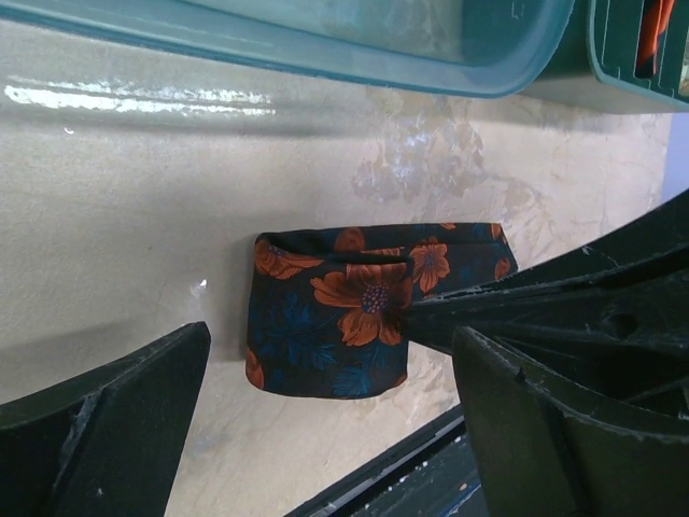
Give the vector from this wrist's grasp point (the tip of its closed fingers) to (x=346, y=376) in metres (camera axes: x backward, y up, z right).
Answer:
(-0.030, -0.024, 0.006)

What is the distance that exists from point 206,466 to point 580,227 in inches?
16.67

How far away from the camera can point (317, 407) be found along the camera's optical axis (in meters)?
0.243

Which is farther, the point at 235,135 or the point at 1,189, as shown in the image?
the point at 235,135

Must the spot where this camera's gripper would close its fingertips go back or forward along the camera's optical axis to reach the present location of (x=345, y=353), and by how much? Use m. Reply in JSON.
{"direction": "forward", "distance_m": 0.027}

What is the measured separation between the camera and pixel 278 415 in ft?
0.742

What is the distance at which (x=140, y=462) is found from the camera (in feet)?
0.322

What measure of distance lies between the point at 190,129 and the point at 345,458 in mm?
212

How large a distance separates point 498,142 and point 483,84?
16.2 cm

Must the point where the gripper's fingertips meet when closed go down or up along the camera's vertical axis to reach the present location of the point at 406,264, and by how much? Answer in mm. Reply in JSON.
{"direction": "up", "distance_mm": 23}

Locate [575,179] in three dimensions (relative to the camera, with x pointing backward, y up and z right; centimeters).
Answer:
(-41.8, 8.3, 22.5)

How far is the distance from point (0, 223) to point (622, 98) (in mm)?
364

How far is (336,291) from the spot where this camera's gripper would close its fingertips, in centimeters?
2.2

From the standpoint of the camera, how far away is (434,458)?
0.328 meters

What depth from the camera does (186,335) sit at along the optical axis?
126mm

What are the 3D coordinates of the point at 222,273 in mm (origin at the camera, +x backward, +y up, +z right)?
(-192, -5, -59)

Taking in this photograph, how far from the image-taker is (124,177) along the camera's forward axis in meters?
0.159

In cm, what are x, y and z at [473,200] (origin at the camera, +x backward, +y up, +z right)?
(-30.9, 4.5, 9.0)

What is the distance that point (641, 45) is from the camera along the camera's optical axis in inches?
11.83

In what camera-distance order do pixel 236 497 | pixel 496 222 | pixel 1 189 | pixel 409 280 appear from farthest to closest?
1. pixel 496 222
2. pixel 236 497
3. pixel 409 280
4. pixel 1 189

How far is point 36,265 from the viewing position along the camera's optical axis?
0.146 meters

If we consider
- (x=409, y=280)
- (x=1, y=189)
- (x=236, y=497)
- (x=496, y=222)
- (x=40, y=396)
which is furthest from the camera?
(x=496, y=222)

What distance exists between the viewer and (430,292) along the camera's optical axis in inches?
10.62

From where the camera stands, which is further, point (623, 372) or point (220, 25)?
point (623, 372)

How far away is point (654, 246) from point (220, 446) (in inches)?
7.91

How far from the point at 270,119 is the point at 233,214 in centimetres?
4.8

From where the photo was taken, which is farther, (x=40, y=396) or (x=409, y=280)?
(x=409, y=280)
